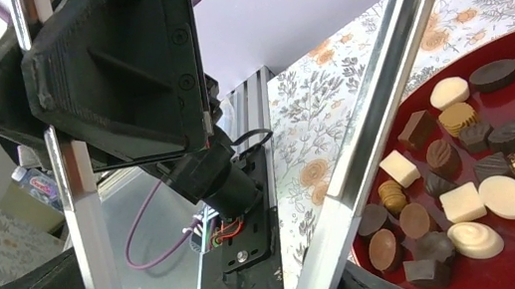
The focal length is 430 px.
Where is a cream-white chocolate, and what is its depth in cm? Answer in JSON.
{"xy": [477, 242], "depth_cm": 31.9}
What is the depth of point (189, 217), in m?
0.665
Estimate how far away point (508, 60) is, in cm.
38.2
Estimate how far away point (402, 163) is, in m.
0.404
